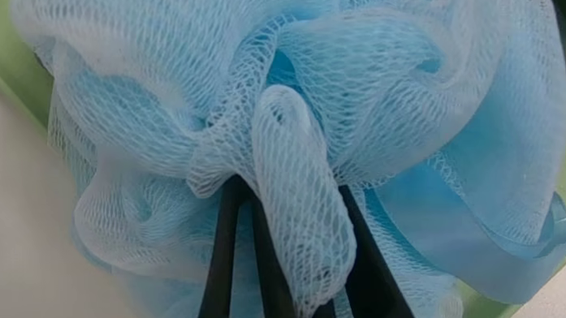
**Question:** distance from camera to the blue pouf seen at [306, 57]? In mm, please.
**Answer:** 103 millimetres, roughly.

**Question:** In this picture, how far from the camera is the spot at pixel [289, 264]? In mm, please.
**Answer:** I'd say 89 millimetres.

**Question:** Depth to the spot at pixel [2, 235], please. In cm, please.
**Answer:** It's 18.3 centimetres away.

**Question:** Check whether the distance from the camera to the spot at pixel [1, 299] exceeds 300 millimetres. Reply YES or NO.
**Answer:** NO

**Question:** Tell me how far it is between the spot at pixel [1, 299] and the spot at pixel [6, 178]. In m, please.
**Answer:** Roughly 0.045 metres.

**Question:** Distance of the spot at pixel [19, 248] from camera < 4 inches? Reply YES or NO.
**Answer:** NO

